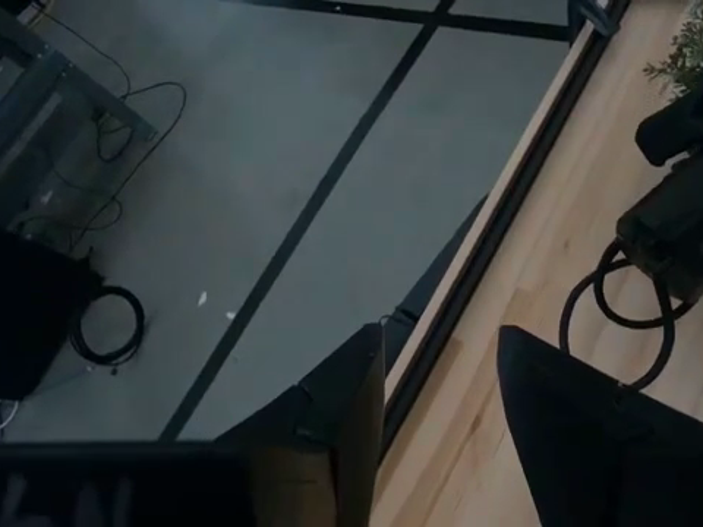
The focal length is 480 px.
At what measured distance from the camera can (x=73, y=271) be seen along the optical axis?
2.147 metres

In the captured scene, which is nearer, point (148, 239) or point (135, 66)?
point (148, 239)

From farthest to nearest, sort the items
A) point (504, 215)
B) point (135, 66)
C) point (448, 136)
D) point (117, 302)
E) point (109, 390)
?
point (135, 66) > point (117, 302) > point (109, 390) > point (448, 136) > point (504, 215)

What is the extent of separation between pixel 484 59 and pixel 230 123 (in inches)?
46.95

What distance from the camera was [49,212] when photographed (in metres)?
2.556

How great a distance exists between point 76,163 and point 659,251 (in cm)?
290.6

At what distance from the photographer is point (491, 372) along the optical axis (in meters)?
0.460

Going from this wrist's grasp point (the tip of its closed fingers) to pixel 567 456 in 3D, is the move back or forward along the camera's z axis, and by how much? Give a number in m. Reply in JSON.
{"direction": "back", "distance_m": 0.038}

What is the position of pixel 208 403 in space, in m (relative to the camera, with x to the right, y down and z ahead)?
(-0.486, 0.481, 1.676)

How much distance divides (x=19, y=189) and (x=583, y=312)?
8.352 ft

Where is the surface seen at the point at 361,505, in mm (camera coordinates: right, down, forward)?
(2, 40, 79)

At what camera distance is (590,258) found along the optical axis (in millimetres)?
461

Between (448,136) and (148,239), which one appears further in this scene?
(148,239)

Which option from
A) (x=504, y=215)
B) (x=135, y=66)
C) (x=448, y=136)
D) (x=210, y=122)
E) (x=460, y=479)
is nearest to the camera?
(x=460, y=479)

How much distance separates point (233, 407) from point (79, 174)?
1.728 metres

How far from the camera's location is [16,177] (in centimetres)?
225.5

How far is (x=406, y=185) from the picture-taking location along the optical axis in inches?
65.80

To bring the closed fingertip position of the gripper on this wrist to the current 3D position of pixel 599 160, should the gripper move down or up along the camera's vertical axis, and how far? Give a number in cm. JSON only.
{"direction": "up", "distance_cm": 13.4}

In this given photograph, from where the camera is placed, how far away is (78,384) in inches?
78.81

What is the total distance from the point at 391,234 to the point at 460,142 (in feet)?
1.341

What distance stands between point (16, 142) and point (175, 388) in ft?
4.326

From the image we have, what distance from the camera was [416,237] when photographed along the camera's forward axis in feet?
5.126

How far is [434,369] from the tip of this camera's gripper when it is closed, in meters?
0.397

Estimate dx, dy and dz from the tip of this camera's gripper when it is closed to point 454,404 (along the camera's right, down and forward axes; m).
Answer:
(0.083, 0.121, 0.357)

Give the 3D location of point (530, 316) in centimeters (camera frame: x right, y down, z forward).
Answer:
(18.2, 5.4, 46.5)

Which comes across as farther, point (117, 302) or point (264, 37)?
point (264, 37)

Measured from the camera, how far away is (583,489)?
6.5 centimetres
